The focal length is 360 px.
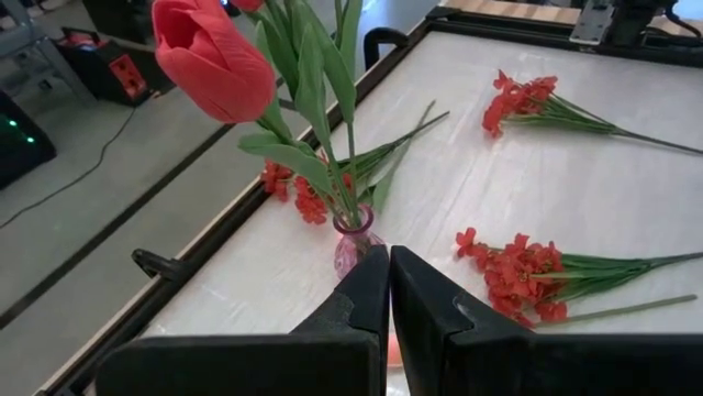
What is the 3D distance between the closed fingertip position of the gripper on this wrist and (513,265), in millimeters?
258

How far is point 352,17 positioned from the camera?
0.776 feet

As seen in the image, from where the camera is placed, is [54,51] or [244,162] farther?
[54,51]

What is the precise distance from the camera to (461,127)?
551mm

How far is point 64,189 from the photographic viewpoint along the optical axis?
1.82 metres

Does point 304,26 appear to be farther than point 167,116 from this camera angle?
No

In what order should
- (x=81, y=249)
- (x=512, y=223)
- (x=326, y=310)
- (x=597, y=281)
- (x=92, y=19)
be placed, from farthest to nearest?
1. (x=92, y=19)
2. (x=81, y=249)
3. (x=512, y=223)
4. (x=597, y=281)
5. (x=326, y=310)

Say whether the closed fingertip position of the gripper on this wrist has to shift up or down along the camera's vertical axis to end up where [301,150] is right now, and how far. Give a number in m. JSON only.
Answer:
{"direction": "up", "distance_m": 0.047}

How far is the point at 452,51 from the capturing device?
2.296 feet

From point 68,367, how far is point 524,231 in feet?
1.69

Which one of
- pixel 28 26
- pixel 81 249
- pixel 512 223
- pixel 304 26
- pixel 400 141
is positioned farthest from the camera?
pixel 28 26

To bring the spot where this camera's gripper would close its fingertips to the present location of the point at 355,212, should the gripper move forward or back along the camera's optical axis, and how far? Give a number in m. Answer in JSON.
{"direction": "forward", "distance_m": 0.206}

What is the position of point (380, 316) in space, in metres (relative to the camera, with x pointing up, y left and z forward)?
(-0.021, -0.005, 0.065)

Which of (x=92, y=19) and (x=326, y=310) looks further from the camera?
(x=92, y=19)

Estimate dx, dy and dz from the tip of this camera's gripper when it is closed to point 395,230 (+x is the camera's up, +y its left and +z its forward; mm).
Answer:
(-17, -40, 332)

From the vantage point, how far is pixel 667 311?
0.34 m

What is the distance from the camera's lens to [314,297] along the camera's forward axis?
0.40 m

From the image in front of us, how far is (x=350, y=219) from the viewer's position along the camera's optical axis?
1.024 feet

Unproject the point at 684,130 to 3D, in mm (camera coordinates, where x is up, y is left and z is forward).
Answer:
(98, -457, 488)

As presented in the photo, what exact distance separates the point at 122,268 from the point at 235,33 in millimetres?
1655

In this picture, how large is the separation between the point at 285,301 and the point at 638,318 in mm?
356

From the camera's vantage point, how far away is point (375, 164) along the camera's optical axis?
0.51 metres

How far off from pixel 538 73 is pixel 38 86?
309.4 cm

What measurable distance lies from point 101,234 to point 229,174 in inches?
24.06

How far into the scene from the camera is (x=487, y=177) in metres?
0.48

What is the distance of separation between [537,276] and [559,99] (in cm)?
32.8

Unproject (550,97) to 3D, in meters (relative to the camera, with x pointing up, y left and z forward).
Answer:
(0.153, -0.289, 0.521)
